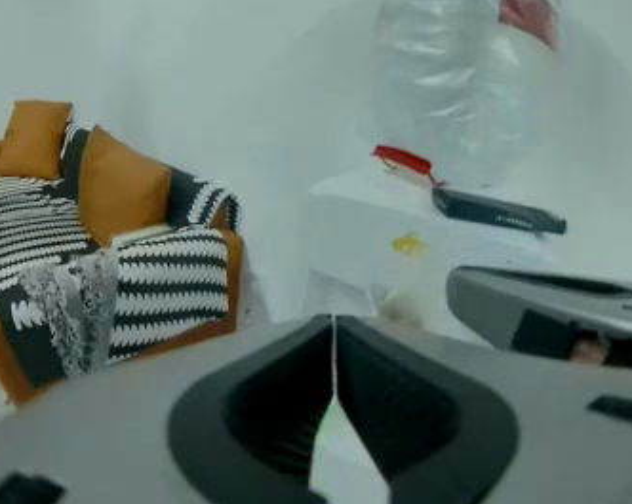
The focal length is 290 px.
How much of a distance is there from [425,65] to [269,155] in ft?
1.814

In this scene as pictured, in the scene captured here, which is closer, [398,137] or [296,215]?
[398,137]

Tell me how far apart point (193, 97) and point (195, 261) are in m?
0.544

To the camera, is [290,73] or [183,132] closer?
[290,73]

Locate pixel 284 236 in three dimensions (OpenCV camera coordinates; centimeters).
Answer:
(-8.8, -4.1, 80.8)

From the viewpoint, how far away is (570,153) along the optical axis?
40.3 cm

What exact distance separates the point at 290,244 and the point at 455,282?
0.683m

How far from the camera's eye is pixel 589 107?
35.5 cm

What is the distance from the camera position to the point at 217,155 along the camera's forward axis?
83.2cm

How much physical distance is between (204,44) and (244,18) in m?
0.181

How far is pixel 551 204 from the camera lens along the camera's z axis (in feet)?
1.480

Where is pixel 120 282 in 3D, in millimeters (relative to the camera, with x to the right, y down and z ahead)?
(-395, 78, 545)

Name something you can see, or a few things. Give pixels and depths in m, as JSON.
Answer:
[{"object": "table", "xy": [358, 213], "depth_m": 0.313}]

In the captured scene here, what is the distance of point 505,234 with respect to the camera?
0.265m

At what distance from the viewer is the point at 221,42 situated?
698 millimetres

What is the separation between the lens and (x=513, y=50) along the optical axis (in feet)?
0.681

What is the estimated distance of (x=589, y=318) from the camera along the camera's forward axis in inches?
3.10

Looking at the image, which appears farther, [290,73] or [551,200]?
[290,73]
